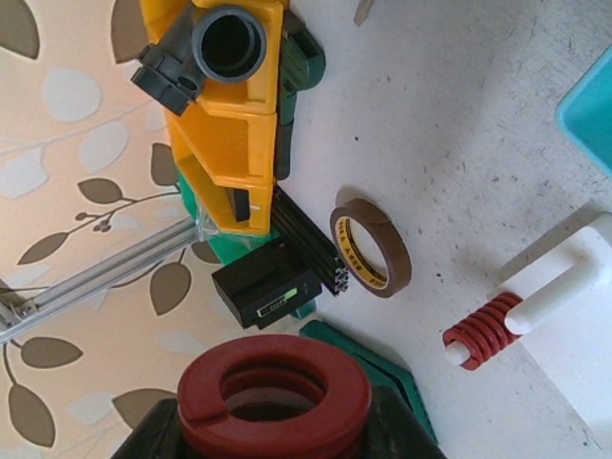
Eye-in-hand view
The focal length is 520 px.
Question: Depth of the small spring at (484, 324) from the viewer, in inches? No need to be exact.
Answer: 13

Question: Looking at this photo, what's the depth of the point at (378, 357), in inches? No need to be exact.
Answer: 25

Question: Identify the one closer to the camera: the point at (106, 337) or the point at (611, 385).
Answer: point at (611, 385)

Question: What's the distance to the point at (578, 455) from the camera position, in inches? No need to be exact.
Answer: 16

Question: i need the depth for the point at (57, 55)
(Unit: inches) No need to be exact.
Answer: 20

